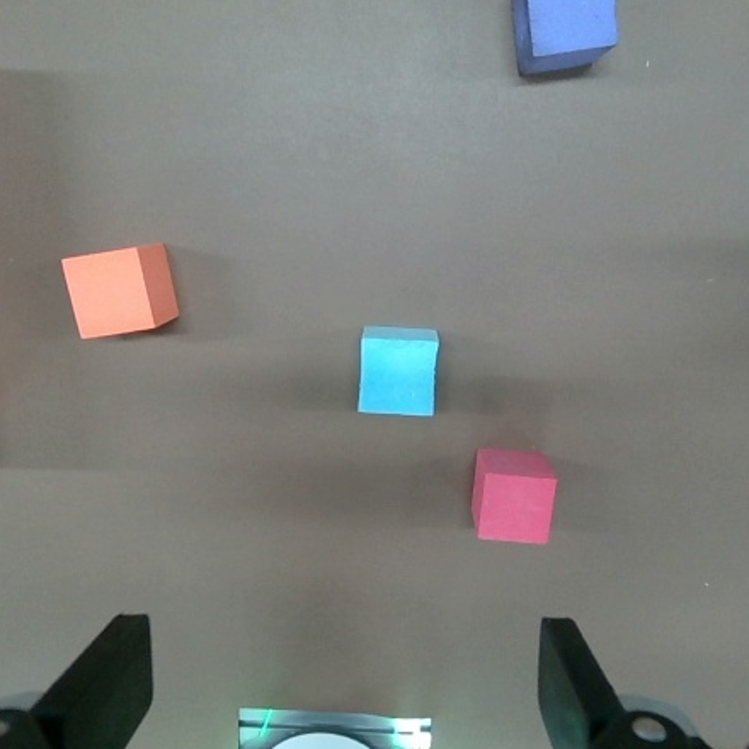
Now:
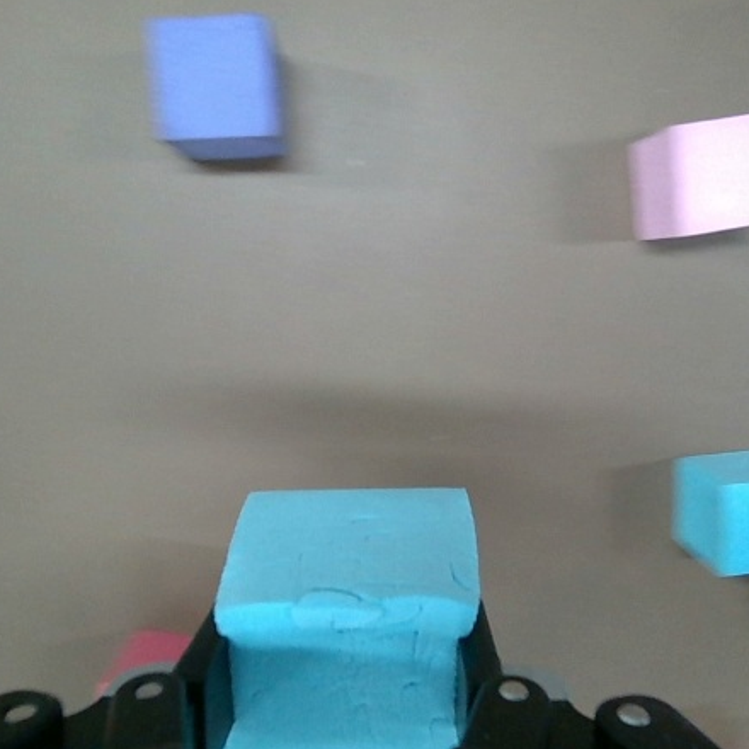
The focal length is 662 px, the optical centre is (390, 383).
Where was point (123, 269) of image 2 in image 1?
[469, 167]
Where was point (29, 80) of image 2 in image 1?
[398, 25]
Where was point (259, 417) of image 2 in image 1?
[573, 276]
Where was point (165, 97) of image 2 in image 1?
[538, 23]
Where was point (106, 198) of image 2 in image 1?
[456, 112]
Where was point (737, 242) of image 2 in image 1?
out of view
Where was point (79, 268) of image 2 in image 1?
[436, 169]
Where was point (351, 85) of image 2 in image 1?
[646, 0]
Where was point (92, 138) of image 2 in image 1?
[446, 65]
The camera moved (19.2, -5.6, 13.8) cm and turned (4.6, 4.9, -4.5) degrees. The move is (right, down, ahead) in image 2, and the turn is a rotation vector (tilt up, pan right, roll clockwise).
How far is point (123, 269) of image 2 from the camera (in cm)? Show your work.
Match in image 1: (469, 167)
Lens distortion: small
Without the rotation = (469, 167) rotated by (-4.6, -4.9, 4.5) degrees = (425, 230)
Disparity in x = 425 − 123 = 302 px
Pixels from centre = 425 − 390 = 35 px
Depth = (focal length × move right − pixels from centre × move ahead) / disparity = (662 × 19.2 − 35 × 13.8) / 302 = (12710.4 − 483) / 302 = 12227.4 / 302 = 40.5 cm
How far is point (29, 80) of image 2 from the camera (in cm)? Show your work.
Match in image 1: (398, 25)
Lens distortion: small
Without the rotation = (398, 25) rotated by (-4.6, -4.9, 4.5) degrees = (367, 90)
Disparity in x = 367 − 29 = 338 px
Pixels from centre = 367 − 390 = -23 px
Depth = (focal length × move right − pixels from centre × move ahead) / disparity = (662 × 19.2 − (-23) × 13.8) / 338 = (12710.4 − (-317.4)) / 338 = 13027.8 / 338 = 38.5 cm
